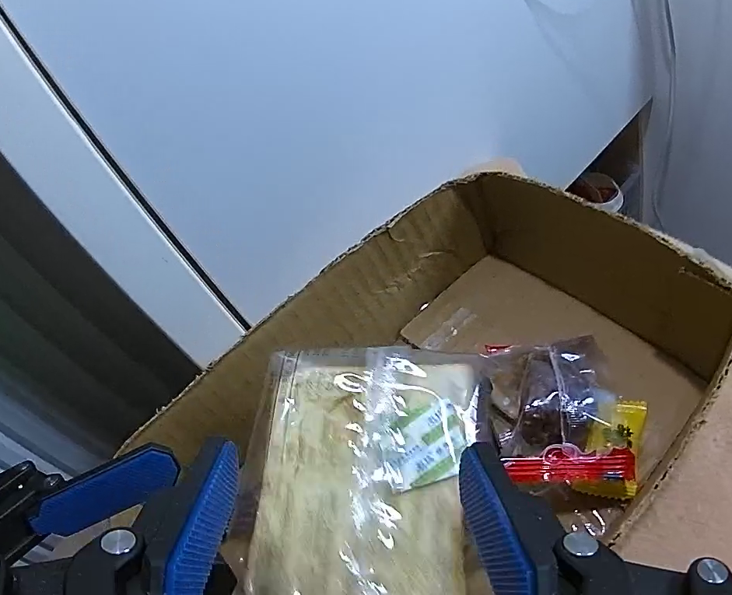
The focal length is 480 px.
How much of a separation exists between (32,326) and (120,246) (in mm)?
186

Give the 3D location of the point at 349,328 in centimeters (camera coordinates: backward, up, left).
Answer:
(-25.2, -1.6, 0.9)

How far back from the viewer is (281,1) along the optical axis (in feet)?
0.779

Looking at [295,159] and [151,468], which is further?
[295,159]

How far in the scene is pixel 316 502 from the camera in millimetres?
154

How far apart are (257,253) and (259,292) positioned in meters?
0.028

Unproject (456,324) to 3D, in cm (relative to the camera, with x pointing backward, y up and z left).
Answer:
(-25.9, -1.5, -4.9)

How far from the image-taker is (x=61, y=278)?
0.337 meters

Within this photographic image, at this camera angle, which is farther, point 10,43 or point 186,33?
point 186,33

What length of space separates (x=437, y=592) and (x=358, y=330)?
0.149m

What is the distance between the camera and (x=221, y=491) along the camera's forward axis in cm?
10.0

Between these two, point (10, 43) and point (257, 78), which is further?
point (257, 78)

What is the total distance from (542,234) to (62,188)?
0.248 m

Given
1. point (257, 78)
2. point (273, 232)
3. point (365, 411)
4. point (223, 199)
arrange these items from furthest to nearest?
point (273, 232), point (223, 199), point (257, 78), point (365, 411)

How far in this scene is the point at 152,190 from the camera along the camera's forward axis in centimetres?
24.2

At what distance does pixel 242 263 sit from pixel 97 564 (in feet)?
0.810

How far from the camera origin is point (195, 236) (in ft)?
0.885

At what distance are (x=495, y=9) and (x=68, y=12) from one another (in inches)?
12.27

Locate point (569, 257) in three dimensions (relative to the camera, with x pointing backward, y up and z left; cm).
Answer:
(-23.1, 2.1, -10.5)

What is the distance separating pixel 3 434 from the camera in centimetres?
34.7

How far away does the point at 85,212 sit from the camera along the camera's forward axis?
215 millimetres

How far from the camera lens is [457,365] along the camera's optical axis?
182mm

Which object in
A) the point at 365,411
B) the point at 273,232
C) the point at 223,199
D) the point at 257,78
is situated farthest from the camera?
the point at 273,232
